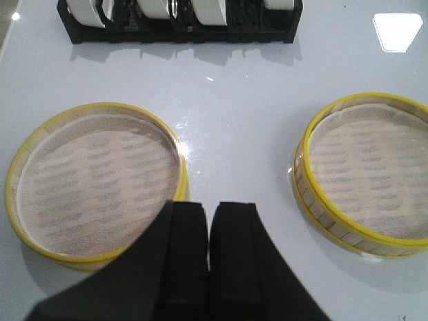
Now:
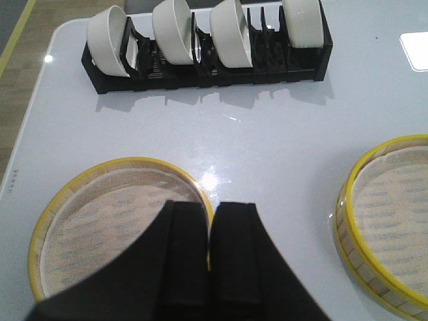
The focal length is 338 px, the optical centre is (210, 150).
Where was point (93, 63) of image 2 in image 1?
[68, 11]
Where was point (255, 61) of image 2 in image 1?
[230, 20]
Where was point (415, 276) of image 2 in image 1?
[358, 213]
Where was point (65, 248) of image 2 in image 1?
[40, 185]
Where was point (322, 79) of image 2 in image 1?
[291, 42]
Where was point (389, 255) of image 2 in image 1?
[337, 195]
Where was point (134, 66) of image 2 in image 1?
[110, 17]
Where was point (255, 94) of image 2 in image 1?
[228, 52]
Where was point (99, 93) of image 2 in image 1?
[73, 43]
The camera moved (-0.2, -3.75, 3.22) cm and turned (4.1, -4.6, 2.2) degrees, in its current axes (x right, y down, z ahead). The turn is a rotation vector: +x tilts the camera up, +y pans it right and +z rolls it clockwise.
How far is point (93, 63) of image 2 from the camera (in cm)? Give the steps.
Match in image 1: (68, 11)
Lens distortion: small
Without the rotation = (68, 11) rotated by (-4.1, 4.6, -2.2) degrees = (98, 47)
Parallax in y = 47 - 63 = -16 px
Pixels from centre = 47 - 150 = -103 px
Depth = (focal length * move down - pixels from centre * move ahead) / parallax = (338 * (-3.75) - (-103) * 3.22) / (-16) = (-1267.5 - (-331.66)) / (-16) = -935.84 / (-16) = 58.5 cm
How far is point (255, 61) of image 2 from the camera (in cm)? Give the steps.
Match in image 1: (230, 20)
Lens distortion: small
Without the rotation = (230, 20) rotated by (-4.1, 4.6, -2.2) degrees = (252, 45)
Parallax in y = 45 - 61 = -16 px
Pixels from centre = 45 - 150 = -105 px
Depth = (focal length * move down - pixels from centre * move ahead) / parallax = (338 * (-3.75) - (-105) * 3.22) / (-16) = (-1267.5 - (-338.1)) / (-16) = -929.4 / (-16) = 58.1 cm
